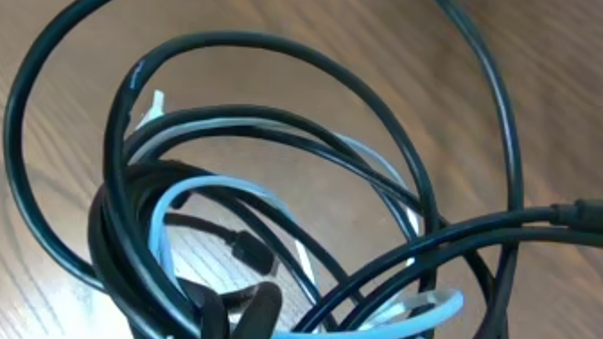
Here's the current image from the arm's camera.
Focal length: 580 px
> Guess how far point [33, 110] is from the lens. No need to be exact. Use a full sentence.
Point [33, 110] sits 0.44 m from the camera.
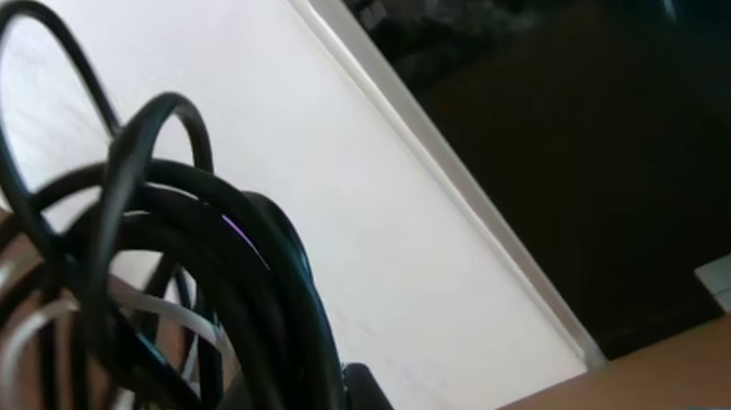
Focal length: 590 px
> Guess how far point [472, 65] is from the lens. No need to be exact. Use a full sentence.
Point [472, 65] sits 0.73 m from the camera.
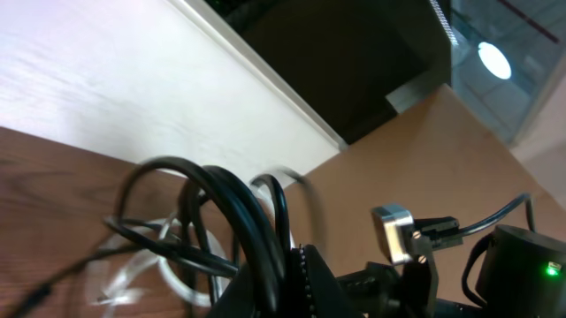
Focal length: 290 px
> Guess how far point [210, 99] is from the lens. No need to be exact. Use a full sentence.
Point [210, 99] sits 0.60 m from the camera.
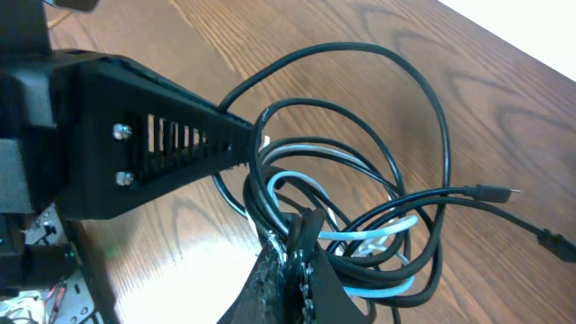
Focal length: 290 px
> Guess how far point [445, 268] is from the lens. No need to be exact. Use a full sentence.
Point [445, 268] sits 0.37 m from the camera.
